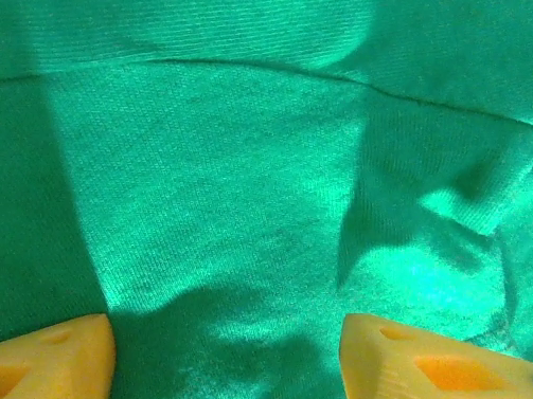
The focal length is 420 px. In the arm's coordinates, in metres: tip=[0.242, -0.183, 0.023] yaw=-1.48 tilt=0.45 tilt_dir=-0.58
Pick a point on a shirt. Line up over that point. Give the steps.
Shirt: pixel (229, 171)
Going straight down, the gripper lands at: (225, 336)
Offset right in the image: about 0.000 m
Offset up in the image: about 0.038 m
Image right, in the arm's axes = (cos(yaw), sin(yaw)) = (cos(-1.48), sin(-1.48)) = (0.091, -0.996)
Image up, in the arm's axes = (-sin(yaw), cos(yaw)) = (0.996, 0.091)
Move = offset right * image right + offset up * image up = 0.000 * (0.091, -0.996) + 0.038 * (0.996, 0.091) = (0.038, 0.003) m
New position = tip + move = (0.242, -0.183) + (0.038, 0.003) = (0.280, -0.180) m
Length of the move = sqrt(0.038^2 + 0.003^2) = 0.038 m
Lined up before the move (within 0.02 m)? 0.038 >= 0.02, so no
